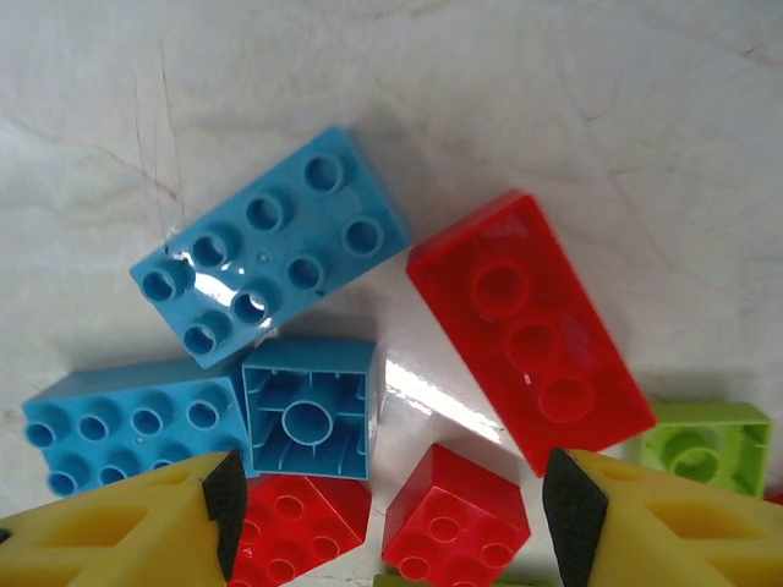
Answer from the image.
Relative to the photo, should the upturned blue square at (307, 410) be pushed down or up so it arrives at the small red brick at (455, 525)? down
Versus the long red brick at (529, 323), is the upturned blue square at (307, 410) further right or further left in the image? left
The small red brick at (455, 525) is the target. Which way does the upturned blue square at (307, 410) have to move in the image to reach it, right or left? right
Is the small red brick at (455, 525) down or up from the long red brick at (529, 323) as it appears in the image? down
